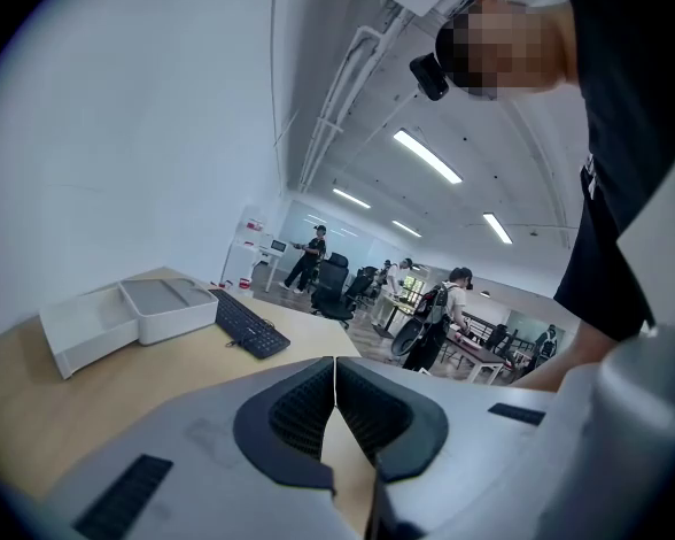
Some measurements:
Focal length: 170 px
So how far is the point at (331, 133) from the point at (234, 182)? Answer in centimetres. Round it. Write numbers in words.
one hundred sixty-six centimetres
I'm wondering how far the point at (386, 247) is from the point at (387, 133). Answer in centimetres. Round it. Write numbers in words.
three hundred twenty-one centimetres
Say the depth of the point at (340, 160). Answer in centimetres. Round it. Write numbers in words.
four hundred twenty-three centimetres
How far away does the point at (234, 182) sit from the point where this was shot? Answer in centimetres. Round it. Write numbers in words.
one hundred nineteen centimetres
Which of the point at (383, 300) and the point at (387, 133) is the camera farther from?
the point at (383, 300)
